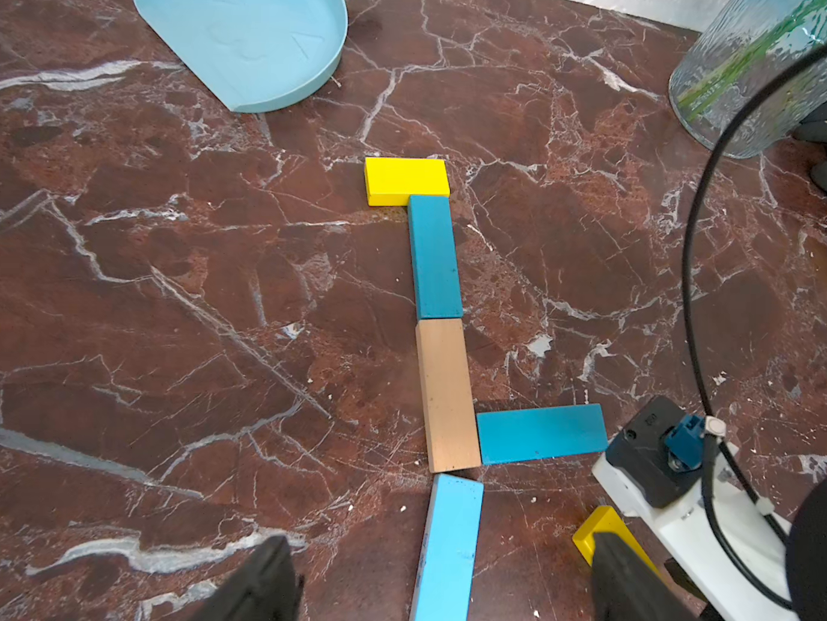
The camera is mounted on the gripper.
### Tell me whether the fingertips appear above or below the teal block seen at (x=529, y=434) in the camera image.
below

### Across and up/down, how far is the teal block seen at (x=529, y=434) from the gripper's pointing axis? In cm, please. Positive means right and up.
[5.7, -8.8]

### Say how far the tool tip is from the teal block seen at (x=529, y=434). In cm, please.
17.5

